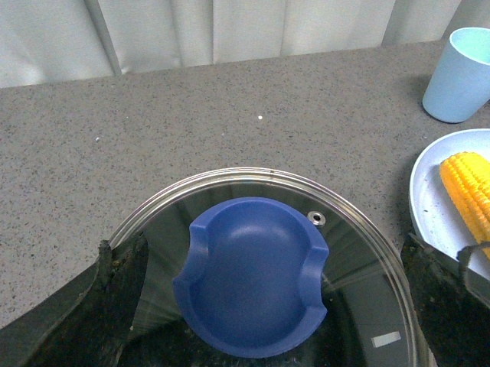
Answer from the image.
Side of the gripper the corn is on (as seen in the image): right
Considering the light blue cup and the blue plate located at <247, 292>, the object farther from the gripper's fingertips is the light blue cup.
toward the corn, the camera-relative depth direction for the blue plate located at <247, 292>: farther
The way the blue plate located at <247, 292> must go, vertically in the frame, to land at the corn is up.
